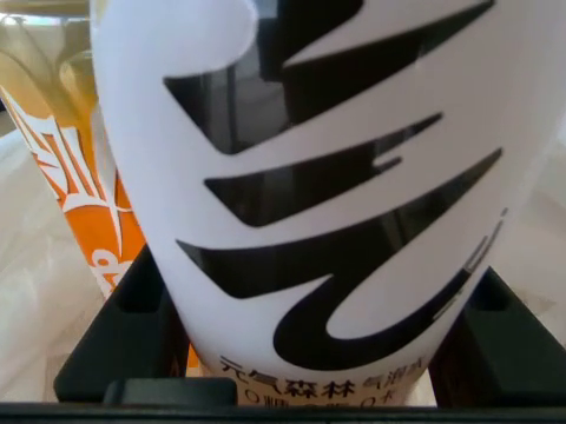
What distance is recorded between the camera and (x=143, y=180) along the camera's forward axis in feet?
0.192

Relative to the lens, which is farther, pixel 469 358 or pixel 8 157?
pixel 8 157

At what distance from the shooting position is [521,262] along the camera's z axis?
0.177m

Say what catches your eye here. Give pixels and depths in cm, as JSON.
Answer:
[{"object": "orange bottle", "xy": [50, 130], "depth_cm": 10.0}]

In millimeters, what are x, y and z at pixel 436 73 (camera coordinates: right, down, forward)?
(17, -16, 44)

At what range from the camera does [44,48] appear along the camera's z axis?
0.087 metres

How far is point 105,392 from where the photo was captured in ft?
0.209

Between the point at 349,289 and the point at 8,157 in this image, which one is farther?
the point at 8,157

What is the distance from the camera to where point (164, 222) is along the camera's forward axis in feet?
0.201

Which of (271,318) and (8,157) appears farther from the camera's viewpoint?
(8,157)

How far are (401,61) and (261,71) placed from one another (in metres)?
0.015

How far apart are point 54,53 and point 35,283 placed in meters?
0.116

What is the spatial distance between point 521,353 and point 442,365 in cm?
1.9

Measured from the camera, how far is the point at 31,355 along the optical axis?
0.518 feet

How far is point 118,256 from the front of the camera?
12.4cm

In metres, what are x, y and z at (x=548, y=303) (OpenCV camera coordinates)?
(0.113, 0.039, 0.168)

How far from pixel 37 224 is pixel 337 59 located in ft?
0.556

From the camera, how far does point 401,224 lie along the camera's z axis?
0.055 meters
